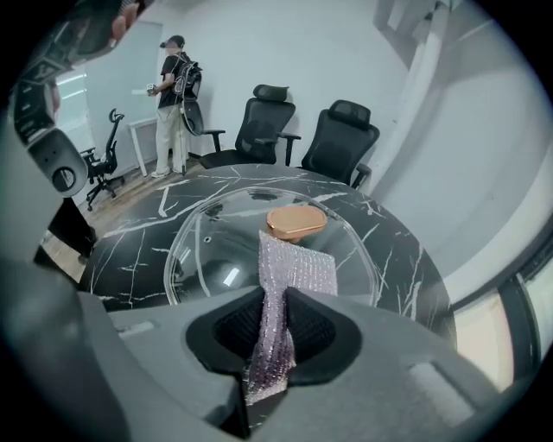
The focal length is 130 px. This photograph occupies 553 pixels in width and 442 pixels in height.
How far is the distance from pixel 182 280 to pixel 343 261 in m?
0.228

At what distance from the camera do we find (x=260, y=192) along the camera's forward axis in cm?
28.5

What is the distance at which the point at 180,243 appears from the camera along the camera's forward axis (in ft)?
0.513

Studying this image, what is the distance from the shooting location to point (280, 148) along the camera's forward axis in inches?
48.65

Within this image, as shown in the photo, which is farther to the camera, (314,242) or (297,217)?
(314,242)

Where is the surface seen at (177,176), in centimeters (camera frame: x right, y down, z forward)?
(-137.7, -62.2, 146.7)

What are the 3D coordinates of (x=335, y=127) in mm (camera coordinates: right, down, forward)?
(482, -791, 892)

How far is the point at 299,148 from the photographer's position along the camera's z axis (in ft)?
3.922

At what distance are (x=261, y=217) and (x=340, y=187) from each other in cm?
32.6

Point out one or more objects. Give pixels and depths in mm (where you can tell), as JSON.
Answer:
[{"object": "lid", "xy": [216, 242], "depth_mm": 173}, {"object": "cloth", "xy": [298, 263]}, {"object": "knob", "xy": [296, 222], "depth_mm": 130}, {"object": "person", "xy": [173, 94]}]

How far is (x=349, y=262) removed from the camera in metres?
0.194

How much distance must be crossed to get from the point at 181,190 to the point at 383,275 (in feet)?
1.412

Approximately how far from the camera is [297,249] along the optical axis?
124 mm

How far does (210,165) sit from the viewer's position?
89.9 centimetres

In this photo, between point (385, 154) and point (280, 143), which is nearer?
point (385, 154)

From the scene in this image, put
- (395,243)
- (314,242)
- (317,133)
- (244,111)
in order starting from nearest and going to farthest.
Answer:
1. (314,242)
2. (395,243)
3. (317,133)
4. (244,111)

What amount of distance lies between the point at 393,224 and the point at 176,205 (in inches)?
22.54

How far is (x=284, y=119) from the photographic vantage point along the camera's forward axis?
3.214ft
